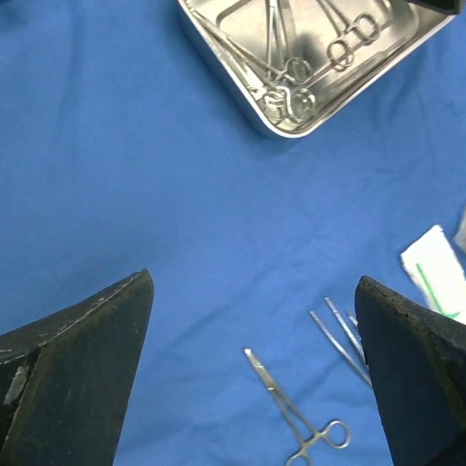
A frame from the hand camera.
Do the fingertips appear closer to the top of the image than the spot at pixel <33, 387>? yes
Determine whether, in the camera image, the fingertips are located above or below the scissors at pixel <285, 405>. above
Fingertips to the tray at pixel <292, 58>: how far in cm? 27.0 cm
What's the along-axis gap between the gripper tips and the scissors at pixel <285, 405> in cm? 2.3 cm
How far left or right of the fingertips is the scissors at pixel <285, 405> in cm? right: 2.9 cm
